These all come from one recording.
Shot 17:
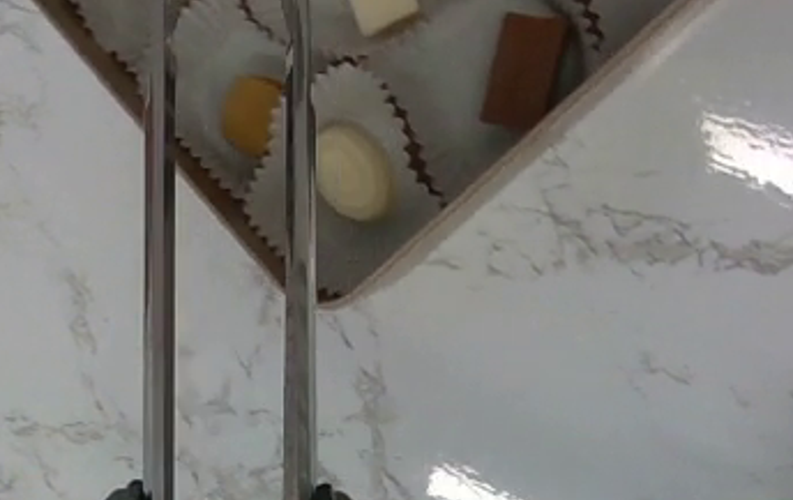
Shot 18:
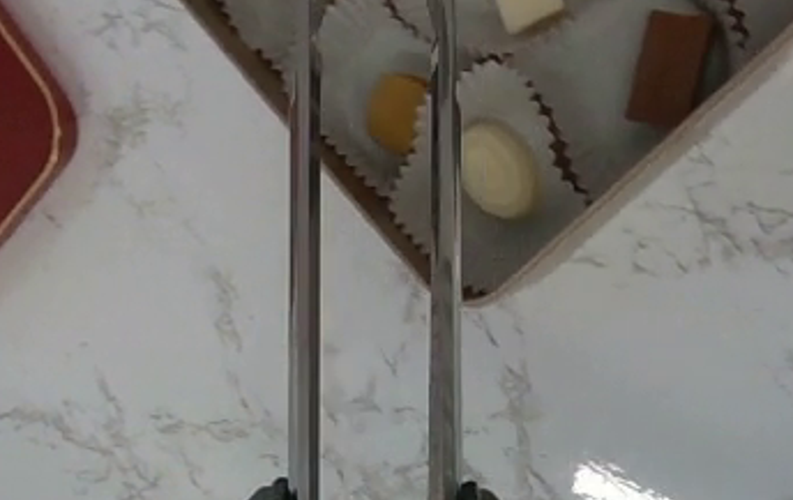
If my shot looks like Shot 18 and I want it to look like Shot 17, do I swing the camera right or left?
right

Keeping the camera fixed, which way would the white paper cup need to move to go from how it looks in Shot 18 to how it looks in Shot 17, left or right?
left

